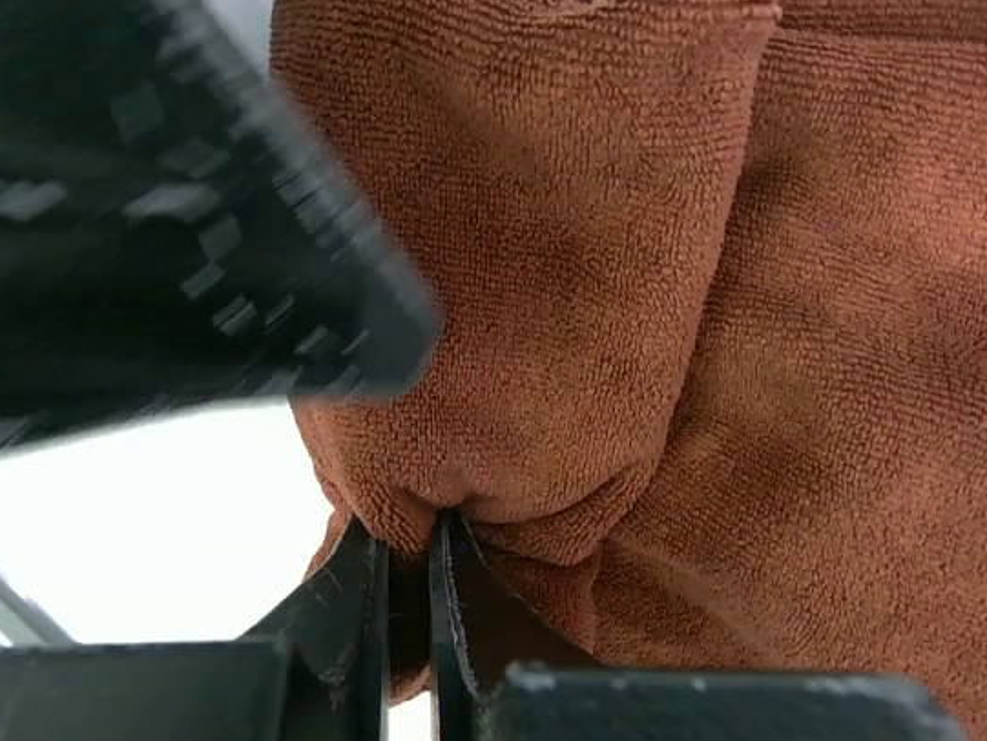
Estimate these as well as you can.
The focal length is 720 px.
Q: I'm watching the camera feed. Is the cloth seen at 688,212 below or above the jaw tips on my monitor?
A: above
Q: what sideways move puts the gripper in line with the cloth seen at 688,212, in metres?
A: right by 0.040 m
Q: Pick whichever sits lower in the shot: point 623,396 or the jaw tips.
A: the jaw tips
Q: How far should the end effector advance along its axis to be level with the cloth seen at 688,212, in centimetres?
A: roughly 0.9 cm
